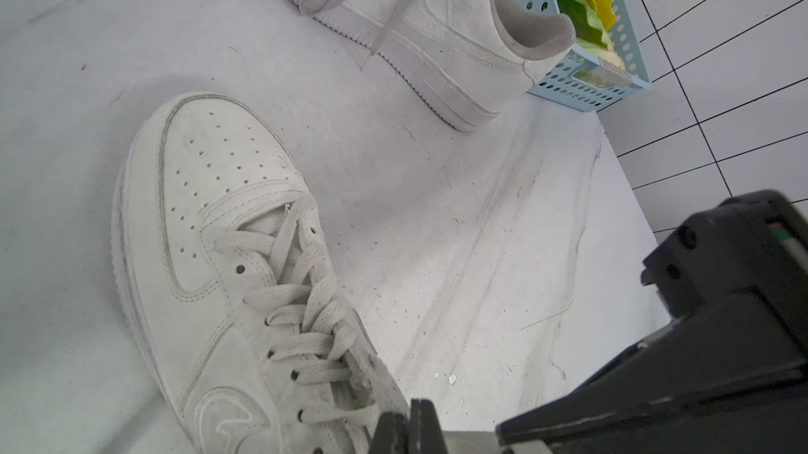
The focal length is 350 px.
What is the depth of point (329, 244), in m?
0.247
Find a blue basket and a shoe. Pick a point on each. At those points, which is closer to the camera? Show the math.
Blue basket: at (584, 82), depth ≈ 41.0 cm
Shoe: at (274, 381), depth ≈ 13.1 cm
Compare the depths: 13.1 < 41.0
Closer: shoe
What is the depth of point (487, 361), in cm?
30.3
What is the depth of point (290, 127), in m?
0.250
